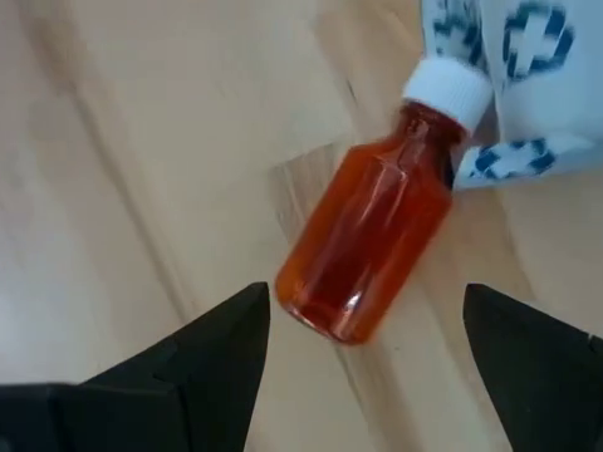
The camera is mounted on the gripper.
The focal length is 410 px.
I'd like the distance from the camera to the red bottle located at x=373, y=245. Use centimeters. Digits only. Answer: 13.9
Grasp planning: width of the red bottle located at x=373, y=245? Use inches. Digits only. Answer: 1.6
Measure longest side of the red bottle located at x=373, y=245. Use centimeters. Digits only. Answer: 10.3
